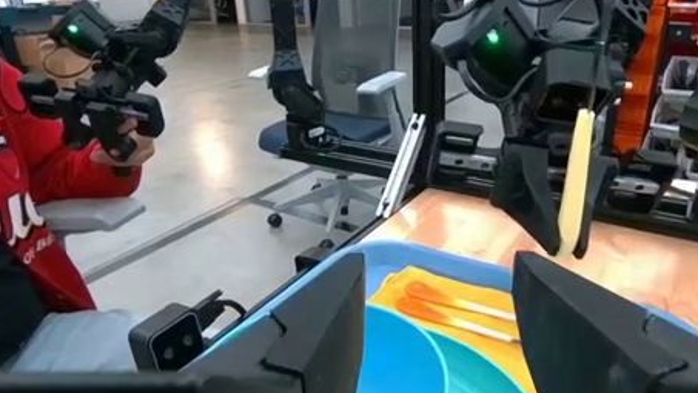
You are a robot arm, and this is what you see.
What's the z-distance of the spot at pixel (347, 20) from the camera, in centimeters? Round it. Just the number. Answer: 219
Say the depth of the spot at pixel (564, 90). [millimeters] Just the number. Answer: 351
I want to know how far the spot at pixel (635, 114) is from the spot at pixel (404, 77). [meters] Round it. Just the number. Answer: 1.19
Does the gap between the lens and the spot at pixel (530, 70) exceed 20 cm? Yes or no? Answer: yes
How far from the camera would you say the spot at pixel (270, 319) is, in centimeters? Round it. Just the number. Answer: 7
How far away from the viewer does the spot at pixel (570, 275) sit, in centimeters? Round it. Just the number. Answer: 9
